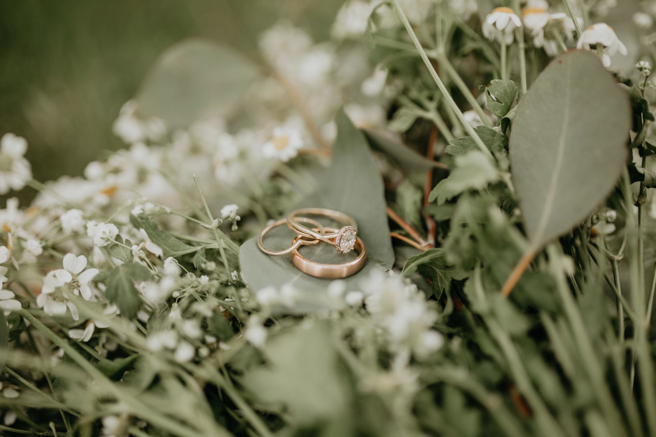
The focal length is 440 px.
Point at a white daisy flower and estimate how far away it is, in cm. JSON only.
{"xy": [71, 277], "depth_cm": 11.4}
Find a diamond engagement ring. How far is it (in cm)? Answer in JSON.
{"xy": [331, 238], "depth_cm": 13.5}
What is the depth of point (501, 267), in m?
0.091
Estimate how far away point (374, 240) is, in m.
0.135
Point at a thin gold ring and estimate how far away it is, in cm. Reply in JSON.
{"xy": [330, 267], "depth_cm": 11.9}
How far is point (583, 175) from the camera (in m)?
0.097
